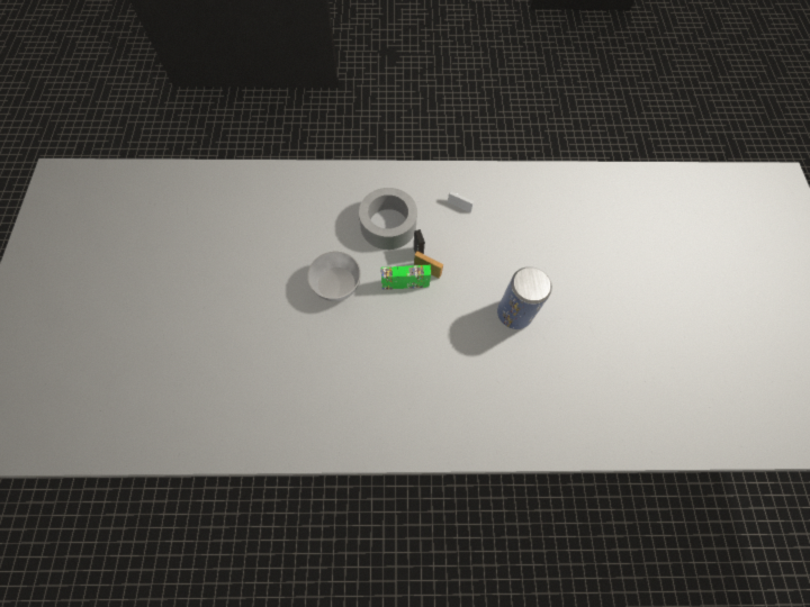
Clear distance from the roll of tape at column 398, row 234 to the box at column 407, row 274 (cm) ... 6.4 cm
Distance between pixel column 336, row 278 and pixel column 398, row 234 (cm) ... 14.1 cm
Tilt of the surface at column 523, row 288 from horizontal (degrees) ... 1°
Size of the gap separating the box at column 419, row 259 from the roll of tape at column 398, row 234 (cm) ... 4.3 cm
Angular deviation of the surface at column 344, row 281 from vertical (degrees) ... 90°
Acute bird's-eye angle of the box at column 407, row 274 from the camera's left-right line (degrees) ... 4°
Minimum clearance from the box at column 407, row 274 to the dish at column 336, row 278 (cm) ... 3.6 cm
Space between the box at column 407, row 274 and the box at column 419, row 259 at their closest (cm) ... 0.8 cm
